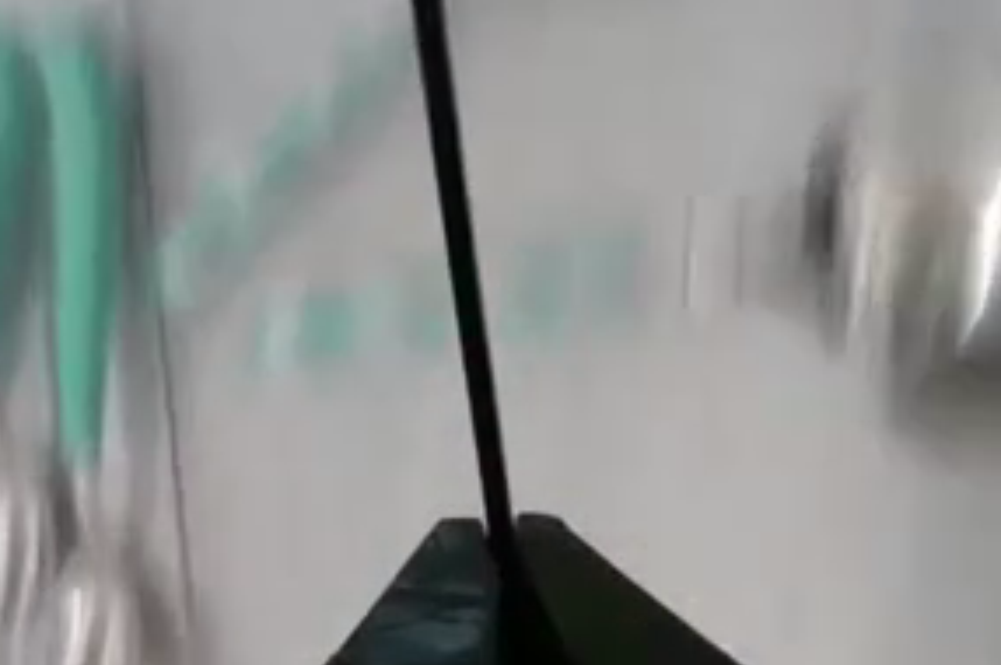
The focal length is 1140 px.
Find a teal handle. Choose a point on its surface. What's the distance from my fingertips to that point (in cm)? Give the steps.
Where the fingertips would meet: at (481, 585), depth ≈ 11.0 cm
Teal handle: at (82, 96), depth ≈ 28.5 cm
Forward = object depth - fingertip depth = 28.5 - 11.0 = 17.5 cm
Right of the fingertips ≈ -8.4 cm
Down from the fingertips ≈ -9.2 cm
Straight-line distance = √(forward² + right² + down²) = √(17.5² + (-8.4)² + (-9.2)²) = 21.5 cm
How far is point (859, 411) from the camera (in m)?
0.184
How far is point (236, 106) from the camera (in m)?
0.270
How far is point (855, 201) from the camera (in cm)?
16.9
